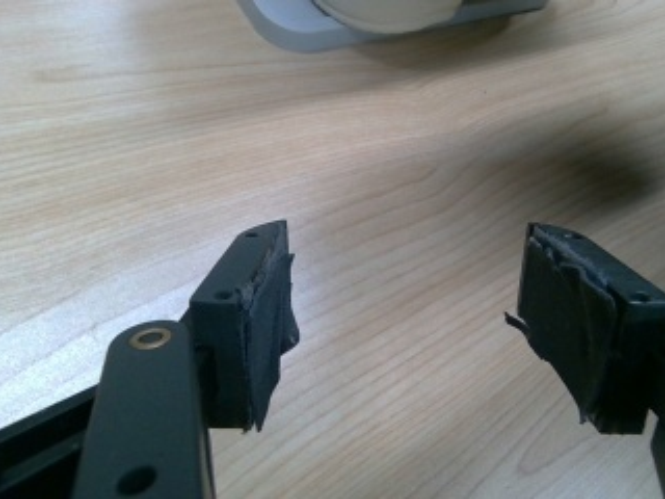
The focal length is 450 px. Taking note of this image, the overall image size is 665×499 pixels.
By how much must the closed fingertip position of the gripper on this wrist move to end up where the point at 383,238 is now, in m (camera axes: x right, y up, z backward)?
(0.005, 0.007, -0.086)

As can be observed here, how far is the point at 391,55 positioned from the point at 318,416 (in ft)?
0.641

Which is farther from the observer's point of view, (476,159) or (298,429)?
(476,159)

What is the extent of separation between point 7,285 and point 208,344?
0.372ft

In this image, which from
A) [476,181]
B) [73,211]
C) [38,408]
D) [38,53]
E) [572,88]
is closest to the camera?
[38,408]

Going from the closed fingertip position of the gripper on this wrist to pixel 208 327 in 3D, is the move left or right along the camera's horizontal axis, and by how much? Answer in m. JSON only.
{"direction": "left", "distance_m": 0.037}

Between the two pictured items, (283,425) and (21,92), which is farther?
(21,92)

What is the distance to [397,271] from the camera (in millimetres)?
192

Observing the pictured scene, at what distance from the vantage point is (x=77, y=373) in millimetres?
145

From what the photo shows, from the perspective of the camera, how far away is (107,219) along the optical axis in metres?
0.168

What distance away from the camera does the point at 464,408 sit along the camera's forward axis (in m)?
0.174

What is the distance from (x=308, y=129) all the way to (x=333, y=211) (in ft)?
0.143

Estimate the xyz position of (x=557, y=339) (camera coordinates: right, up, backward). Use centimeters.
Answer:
(4.5, -1.8, -8.8)

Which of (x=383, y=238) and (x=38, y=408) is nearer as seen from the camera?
(x=38, y=408)

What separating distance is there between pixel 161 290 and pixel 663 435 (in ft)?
0.485

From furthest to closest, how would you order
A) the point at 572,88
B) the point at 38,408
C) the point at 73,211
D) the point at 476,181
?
the point at 572,88 → the point at 476,181 → the point at 73,211 → the point at 38,408

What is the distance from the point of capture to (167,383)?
0.061m

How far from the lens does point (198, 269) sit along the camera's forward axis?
16.9 centimetres

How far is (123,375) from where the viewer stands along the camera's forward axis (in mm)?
63

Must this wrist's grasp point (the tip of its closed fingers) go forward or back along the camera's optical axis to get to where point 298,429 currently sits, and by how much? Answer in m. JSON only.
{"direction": "forward", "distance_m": 0.044}

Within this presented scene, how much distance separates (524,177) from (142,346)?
0.222 m

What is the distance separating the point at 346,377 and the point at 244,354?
99 mm

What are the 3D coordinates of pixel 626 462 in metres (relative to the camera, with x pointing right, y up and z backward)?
(0.125, -0.090, -0.182)

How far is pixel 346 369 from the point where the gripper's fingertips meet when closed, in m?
0.072

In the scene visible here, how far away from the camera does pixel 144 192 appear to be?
177 mm

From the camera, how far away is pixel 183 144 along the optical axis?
0.624 feet

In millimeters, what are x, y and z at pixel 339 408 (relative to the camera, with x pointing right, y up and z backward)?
(3, -57, -161)
